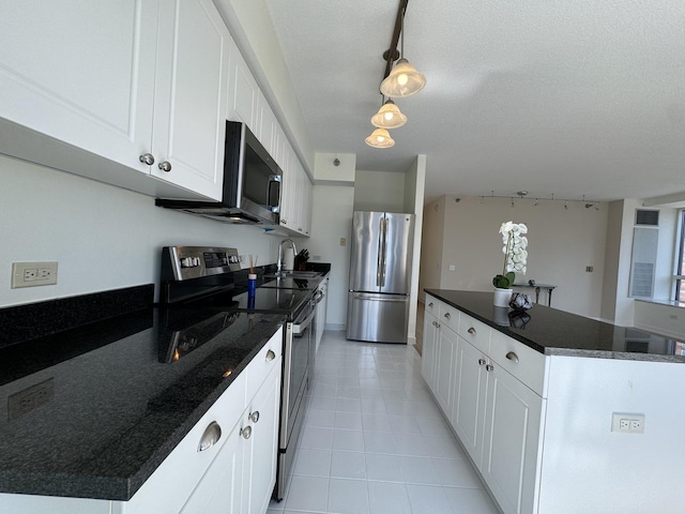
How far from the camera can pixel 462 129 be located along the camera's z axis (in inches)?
131

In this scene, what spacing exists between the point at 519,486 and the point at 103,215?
1.99 meters

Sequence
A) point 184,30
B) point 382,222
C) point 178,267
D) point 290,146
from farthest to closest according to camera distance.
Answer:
1. point 382,222
2. point 290,146
3. point 178,267
4. point 184,30

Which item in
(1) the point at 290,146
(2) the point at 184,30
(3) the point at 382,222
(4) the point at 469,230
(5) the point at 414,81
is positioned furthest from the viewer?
(4) the point at 469,230

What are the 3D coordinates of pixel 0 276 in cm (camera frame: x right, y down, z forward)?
(-92, 5, 79)

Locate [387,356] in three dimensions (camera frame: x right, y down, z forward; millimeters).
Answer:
(568, 1236, 3662)

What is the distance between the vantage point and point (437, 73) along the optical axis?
234 centimetres

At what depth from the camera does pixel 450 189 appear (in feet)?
20.2

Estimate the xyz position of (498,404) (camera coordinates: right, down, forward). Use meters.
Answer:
(0.76, 0.72, 1.44)

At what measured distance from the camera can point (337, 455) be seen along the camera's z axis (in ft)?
5.88

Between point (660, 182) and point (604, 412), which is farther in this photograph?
point (660, 182)

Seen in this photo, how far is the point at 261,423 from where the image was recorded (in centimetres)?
111

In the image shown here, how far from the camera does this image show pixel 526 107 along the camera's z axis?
110 inches

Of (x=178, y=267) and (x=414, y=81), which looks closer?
(x=178, y=267)

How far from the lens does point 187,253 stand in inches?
60.6

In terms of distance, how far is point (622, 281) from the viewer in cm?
598

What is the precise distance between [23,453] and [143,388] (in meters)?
0.22

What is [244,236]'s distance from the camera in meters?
2.61

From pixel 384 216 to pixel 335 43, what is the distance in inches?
91.1

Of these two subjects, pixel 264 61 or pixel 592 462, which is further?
pixel 264 61

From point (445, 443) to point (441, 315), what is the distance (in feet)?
2.92

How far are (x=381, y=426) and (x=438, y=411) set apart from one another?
540mm

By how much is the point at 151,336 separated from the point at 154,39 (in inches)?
36.7
